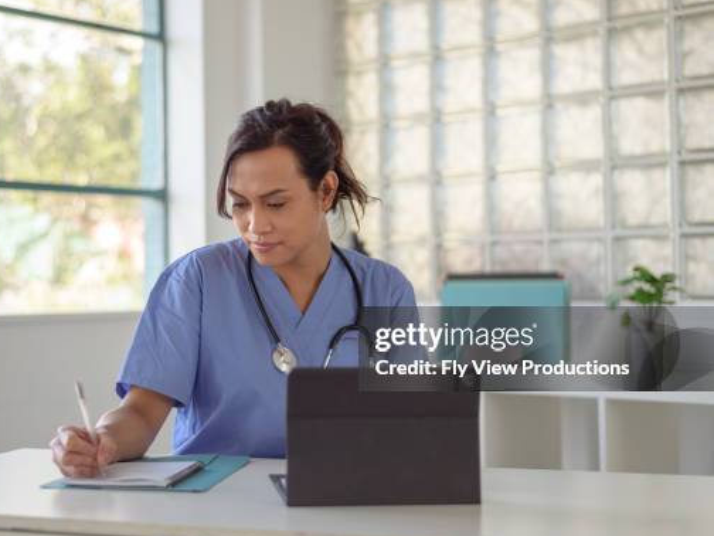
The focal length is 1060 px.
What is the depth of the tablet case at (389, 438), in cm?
159.0
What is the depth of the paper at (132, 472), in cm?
181.0
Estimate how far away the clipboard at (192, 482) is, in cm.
183.8
